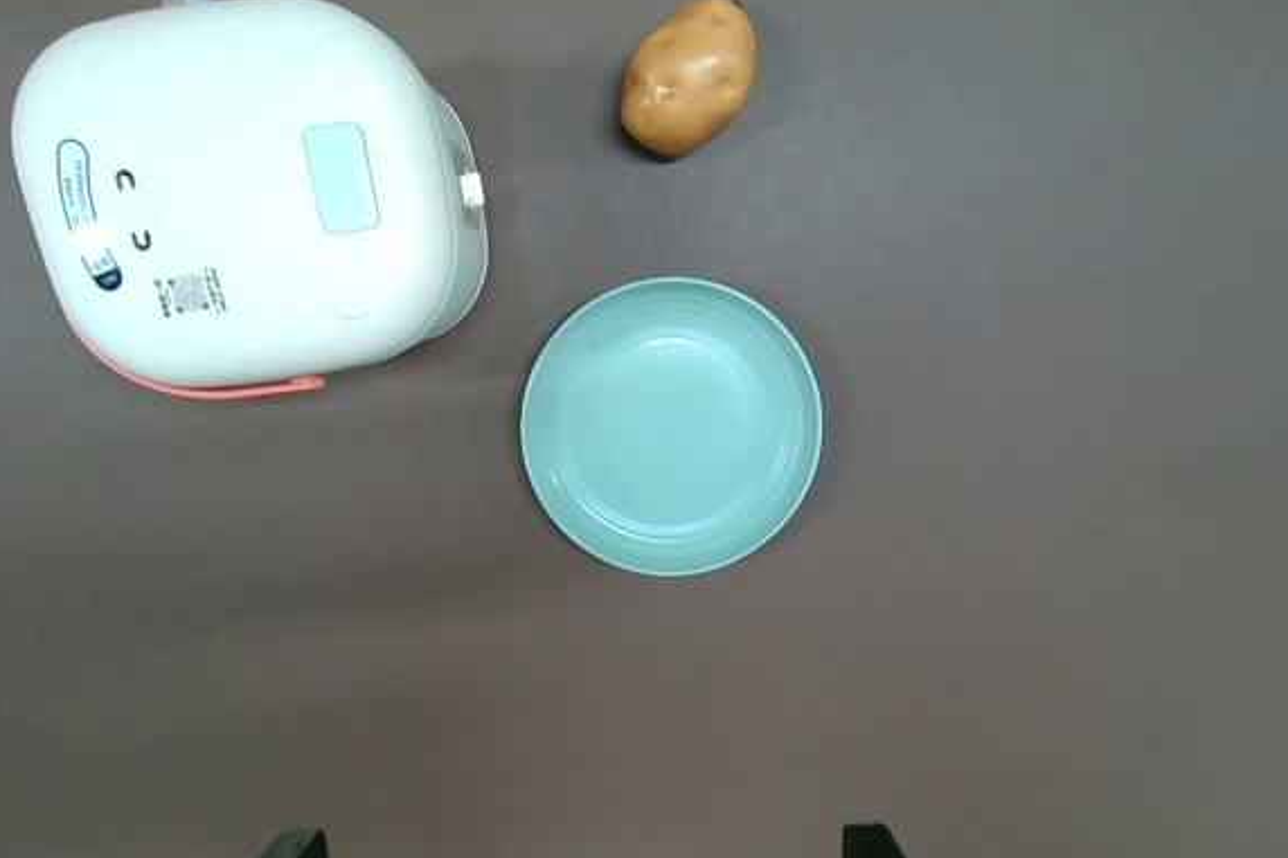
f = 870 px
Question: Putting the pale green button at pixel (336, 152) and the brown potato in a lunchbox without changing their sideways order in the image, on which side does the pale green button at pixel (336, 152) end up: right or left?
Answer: left

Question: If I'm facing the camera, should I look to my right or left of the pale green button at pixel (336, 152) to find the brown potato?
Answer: left

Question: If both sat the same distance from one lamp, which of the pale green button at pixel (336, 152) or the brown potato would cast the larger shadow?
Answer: the brown potato

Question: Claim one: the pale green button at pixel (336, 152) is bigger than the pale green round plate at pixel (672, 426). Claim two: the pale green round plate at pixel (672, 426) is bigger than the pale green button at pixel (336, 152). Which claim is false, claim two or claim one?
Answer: claim one

